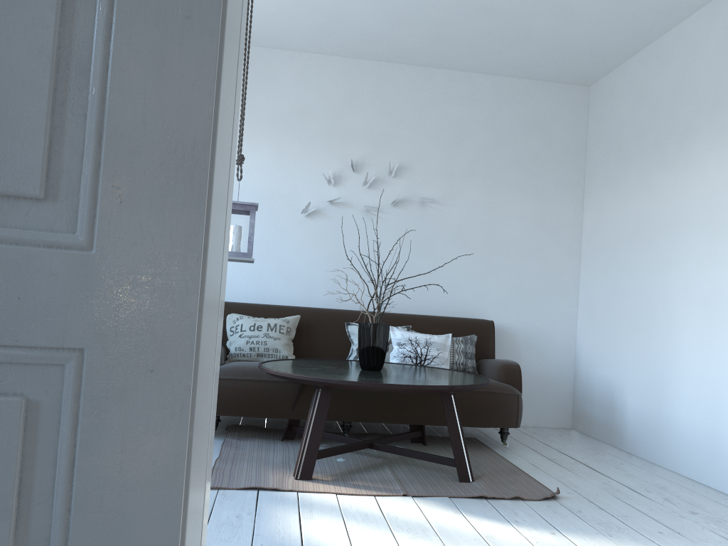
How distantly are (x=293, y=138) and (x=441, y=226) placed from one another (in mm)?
1348

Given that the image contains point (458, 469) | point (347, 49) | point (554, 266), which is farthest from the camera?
point (554, 266)

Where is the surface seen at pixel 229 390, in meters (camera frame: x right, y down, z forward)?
(-0.80, 0.64, 3.79)

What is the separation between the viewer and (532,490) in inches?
123

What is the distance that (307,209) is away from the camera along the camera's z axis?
191 inches

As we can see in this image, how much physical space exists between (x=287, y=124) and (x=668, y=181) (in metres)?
2.73

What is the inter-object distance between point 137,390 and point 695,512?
9.88 feet

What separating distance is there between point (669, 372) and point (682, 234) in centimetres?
85

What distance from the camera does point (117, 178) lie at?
743 millimetres

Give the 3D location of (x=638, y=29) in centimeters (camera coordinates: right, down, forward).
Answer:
(182, -169, 417)

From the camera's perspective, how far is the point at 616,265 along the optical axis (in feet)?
15.1

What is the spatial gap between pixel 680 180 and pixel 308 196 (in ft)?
8.46

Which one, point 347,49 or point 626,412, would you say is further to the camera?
point 347,49

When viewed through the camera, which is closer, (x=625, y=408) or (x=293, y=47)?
(x=625, y=408)

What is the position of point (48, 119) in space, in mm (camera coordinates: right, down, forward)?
(-362, -190, 724)

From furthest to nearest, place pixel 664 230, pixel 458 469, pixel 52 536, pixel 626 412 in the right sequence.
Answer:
1. pixel 626 412
2. pixel 664 230
3. pixel 458 469
4. pixel 52 536

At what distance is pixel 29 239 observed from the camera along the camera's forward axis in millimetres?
716

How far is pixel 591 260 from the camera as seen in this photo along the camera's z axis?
4.97m

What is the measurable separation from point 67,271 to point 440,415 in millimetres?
3423

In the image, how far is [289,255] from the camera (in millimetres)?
4832

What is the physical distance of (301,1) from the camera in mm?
4091

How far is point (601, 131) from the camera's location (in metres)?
4.95

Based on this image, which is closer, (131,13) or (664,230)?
(131,13)
